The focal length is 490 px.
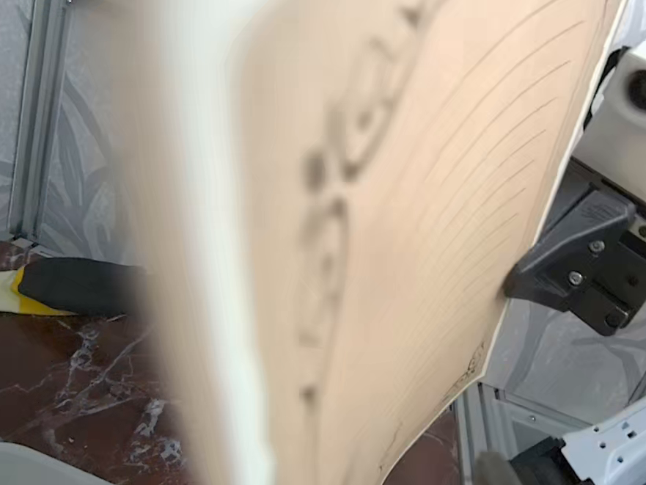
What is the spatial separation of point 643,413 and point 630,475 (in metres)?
0.058

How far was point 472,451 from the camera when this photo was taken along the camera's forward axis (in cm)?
68.3

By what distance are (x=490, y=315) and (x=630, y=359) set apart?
713mm

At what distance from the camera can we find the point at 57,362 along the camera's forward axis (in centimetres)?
62.8

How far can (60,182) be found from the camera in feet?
2.759

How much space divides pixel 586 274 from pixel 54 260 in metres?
0.693

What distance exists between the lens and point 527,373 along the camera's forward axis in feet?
2.627

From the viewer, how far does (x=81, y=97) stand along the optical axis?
785 mm

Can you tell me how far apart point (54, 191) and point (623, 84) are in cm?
84.9

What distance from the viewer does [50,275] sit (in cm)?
70.7

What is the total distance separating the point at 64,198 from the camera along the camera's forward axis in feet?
2.787

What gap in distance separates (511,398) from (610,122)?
0.682 meters

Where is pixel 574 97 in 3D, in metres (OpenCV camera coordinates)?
(0.085, -0.045, 0.152)

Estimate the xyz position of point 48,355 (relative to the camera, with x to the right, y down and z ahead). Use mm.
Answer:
(-311, 118, 633)

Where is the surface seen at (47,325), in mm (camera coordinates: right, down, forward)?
(-332, 91, 671)

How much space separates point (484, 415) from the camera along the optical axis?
0.753 m

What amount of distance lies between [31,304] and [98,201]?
0.211 m

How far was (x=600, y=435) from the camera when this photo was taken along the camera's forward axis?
1.562 feet
